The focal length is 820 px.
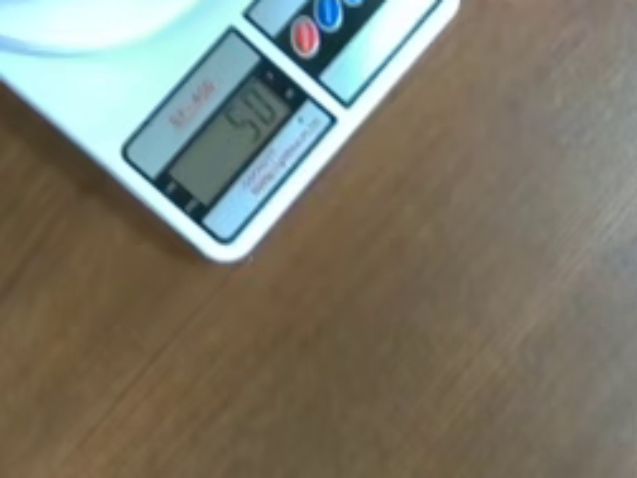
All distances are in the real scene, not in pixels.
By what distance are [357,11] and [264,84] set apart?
0.049 metres

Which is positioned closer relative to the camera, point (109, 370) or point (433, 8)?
point (109, 370)

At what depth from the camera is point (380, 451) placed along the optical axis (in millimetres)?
321

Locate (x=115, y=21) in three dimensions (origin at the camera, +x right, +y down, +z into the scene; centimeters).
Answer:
(-7.7, -8.1, 30.7)

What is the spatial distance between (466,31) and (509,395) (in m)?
0.153

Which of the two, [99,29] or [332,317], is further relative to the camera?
[332,317]

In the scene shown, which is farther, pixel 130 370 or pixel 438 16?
pixel 438 16

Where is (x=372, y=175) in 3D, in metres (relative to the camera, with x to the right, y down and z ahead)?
(0.021, -0.025, 0.344)

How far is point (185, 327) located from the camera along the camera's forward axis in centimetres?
32.1

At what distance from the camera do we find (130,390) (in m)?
0.314

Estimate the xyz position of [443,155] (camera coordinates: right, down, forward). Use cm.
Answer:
(5.0, -3.4, 34.9)

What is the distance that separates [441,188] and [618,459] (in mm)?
128

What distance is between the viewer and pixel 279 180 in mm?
322

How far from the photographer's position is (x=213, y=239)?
1.031ft

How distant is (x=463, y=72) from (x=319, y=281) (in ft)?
0.355

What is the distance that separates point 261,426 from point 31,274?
0.360 ft

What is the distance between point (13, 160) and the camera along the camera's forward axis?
0.326 meters

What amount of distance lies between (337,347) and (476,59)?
0.135 meters

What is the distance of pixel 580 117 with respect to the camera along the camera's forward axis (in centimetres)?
36.0

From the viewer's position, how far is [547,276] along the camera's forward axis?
344mm

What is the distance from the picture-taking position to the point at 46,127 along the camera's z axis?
331mm
